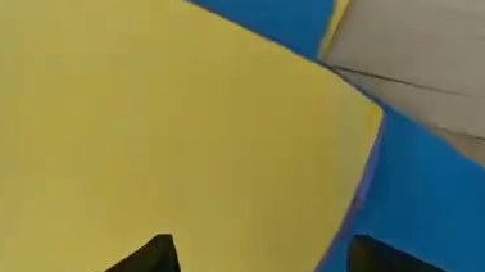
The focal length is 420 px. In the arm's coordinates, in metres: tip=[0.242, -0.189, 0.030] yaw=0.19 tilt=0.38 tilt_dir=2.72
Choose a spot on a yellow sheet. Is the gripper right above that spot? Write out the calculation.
Yellow sheet: at (63, 118)
Spot straight below the gripper: (291, 221)
Offset right in the picture ≈ -0.090 m
Offset up in the picture ≈ 0.035 m
Picture right, in the arm's axes = (cos(yaw), sin(yaw)) = (cos(0.19), sin(0.19)) = (0.982, 0.189)
Picture up, in the arm's axes = (-sin(yaw), cos(yaw)) = (-0.189, 0.982)
Move = offset right * picture right + offset up * picture up = -0.090 * (0.982, 0.189) + 0.035 * (-0.189, 0.982) = (-0.095, 0.017) m
Goal = tip + move = (0.242, -0.189) + (-0.095, 0.017) = (0.147, -0.172) m
Distance to move = sqrt((-0.095)^2 + 0.017^2) = 0.097 m
Lined up (within 0.02 m)? 0.097 >= 0.02, so no
